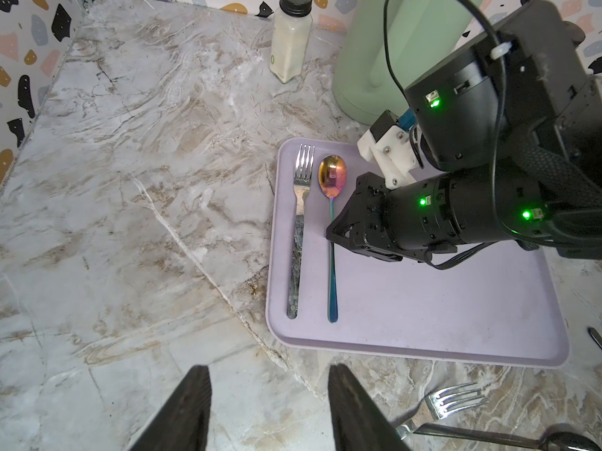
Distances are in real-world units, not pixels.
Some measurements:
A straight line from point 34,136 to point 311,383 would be 461 mm long.
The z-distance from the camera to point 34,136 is 302 mm.
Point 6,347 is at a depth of 226 mm.
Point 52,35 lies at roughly 380 mm from the camera.
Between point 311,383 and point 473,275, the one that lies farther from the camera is point 473,275.
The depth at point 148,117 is 347 mm.
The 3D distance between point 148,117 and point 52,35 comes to 243 mm.
